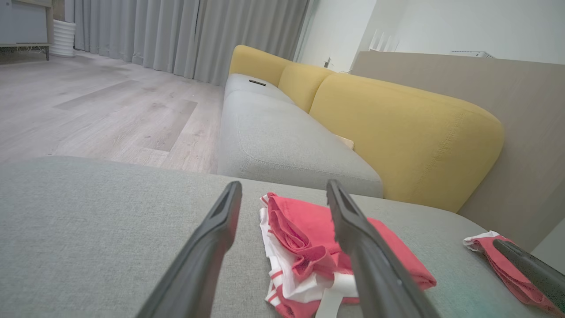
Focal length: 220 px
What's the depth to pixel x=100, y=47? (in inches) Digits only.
113.0
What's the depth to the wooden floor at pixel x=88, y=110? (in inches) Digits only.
51.0
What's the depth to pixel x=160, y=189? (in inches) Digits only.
12.4
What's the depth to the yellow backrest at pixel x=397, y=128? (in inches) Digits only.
33.0
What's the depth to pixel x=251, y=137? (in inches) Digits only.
28.1
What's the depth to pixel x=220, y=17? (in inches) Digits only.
119.7
